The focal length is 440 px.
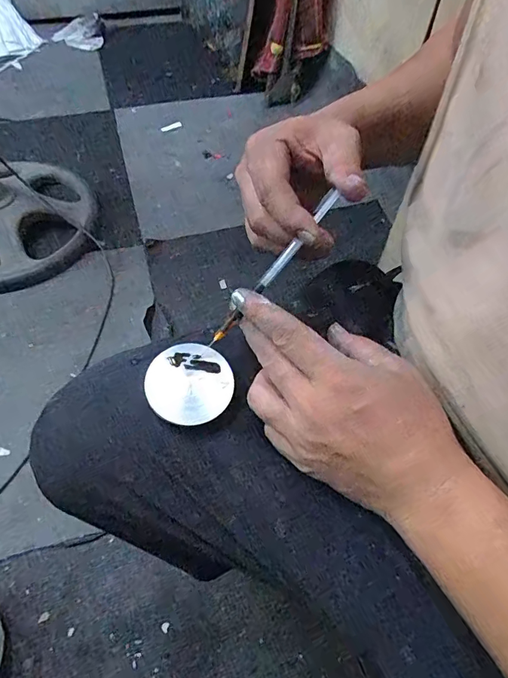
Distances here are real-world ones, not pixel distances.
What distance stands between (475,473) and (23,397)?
0.760 metres

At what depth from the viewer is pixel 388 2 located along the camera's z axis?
1012mm

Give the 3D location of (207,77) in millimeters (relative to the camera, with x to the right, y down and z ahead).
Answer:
(-155, -865, 1448)

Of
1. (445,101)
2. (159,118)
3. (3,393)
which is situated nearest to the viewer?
(445,101)

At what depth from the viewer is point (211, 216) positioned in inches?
42.17

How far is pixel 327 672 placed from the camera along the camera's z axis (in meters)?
0.563

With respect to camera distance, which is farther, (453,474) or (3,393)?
(3,393)

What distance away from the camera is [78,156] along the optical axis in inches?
46.07

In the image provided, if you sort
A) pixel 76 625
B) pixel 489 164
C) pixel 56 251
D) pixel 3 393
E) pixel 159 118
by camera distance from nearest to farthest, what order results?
pixel 489 164
pixel 76 625
pixel 3 393
pixel 56 251
pixel 159 118

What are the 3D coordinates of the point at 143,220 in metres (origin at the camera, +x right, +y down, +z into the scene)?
(-0.260, -0.279, 1.034)

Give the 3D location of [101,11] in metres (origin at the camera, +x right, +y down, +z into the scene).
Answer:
(-0.563, -1.213, 1.620)

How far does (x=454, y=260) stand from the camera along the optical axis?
26.8 cm

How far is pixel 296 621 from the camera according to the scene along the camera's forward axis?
59.5 cm

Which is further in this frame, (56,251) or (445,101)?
(56,251)

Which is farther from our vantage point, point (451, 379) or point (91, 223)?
point (91, 223)

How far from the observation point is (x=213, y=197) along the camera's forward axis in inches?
43.65

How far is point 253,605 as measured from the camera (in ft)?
2.001

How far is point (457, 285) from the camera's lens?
265mm

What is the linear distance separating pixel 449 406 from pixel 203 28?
65.56 inches

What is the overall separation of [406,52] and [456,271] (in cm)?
103.2

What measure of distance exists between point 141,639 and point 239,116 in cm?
128.3

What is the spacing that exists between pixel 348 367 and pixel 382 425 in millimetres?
37

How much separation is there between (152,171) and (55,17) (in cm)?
98.5
